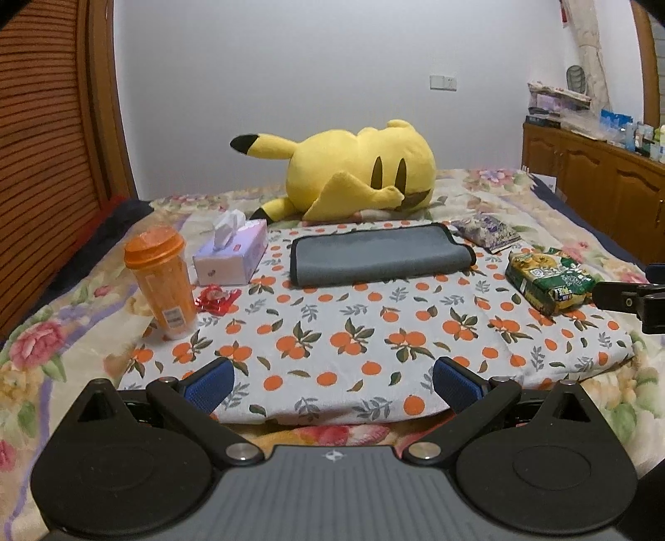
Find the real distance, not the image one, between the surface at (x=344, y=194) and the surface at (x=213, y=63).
4.8 feet
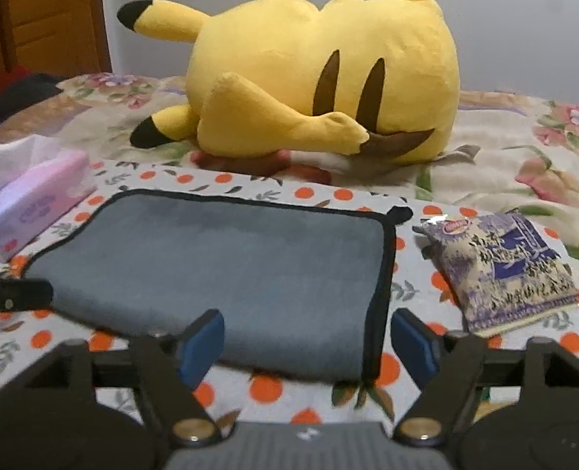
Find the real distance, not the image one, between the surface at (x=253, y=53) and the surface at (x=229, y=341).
1.2 feet
